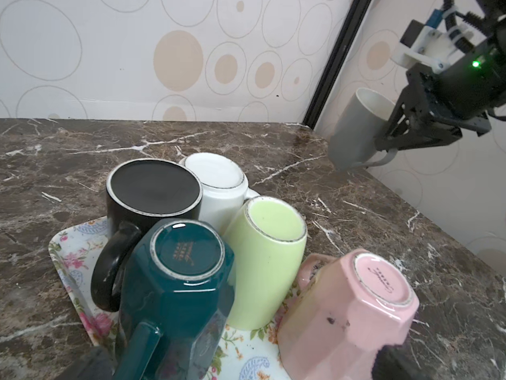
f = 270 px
How far vertically does the grey mug located at [357, 129] sit from the gripper's forward line, in the gripper's own frame?
Answer:
Up 0.5 cm.
Which way is the grey mug located at [357, 129], left or right of the gripper jaws?
(a) right
(b) left
Answer:
a
How far ahead of your fingertips is the grey mug located at [357, 129], counting only the way the gripper faces?
(a) 20.6 cm
(b) 34.3 cm
Answer:
b
